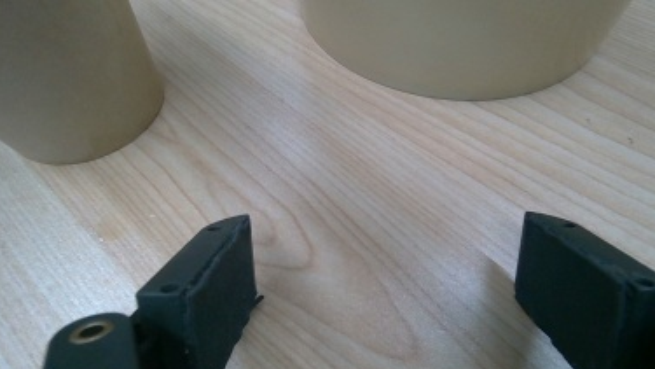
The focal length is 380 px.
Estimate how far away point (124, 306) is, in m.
0.102
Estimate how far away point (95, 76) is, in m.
0.108
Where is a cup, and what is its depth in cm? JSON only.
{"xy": [63, 74], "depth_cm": 10.1}
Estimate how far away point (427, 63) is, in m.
0.128
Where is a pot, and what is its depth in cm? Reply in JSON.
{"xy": [460, 44], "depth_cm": 12.0}
